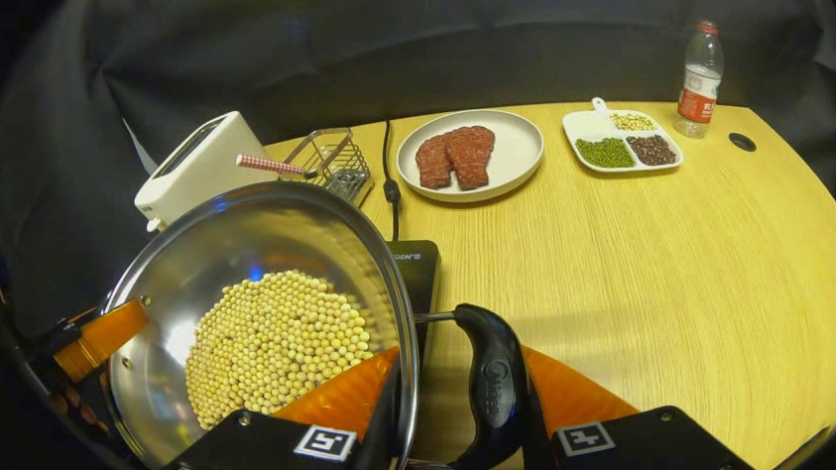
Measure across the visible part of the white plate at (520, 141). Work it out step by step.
Actual size ≈ 20.7 cm
Edge pixels: (397, 156), (541, 156)
Size in pixels = 541 - 397 = 144 px
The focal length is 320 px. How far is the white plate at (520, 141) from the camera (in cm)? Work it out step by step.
Distance from the camera = focal length · actual size / size in pixels = 320 · 20.7 / 144 = 46.0 cm
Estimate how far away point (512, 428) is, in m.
0.083
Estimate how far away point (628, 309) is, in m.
0.254
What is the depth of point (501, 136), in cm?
47.5
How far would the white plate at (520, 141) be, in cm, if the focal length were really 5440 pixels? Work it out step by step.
Distance from the camera = focal length · actual size / size in pixels = 5440 · 20.7 / 144 = 782.0 cm
